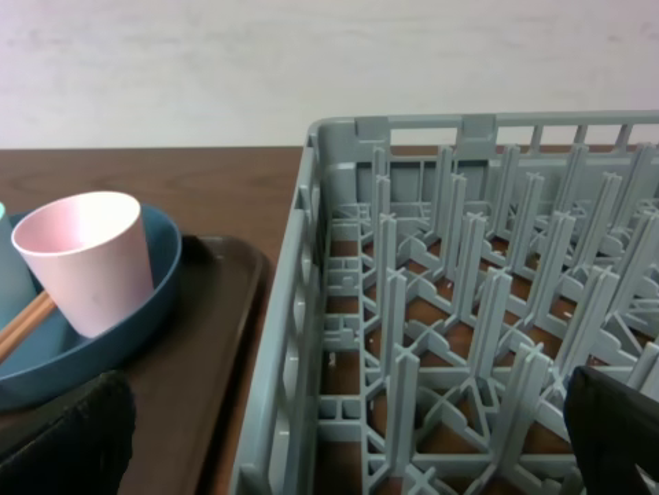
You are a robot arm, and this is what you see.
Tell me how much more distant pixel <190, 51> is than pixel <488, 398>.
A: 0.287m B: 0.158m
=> A
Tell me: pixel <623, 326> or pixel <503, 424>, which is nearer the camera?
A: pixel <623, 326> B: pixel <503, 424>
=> B
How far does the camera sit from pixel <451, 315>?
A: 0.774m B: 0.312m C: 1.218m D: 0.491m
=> B
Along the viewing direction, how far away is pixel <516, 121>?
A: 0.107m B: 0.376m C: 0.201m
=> B
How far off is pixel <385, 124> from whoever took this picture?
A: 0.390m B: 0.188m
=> A
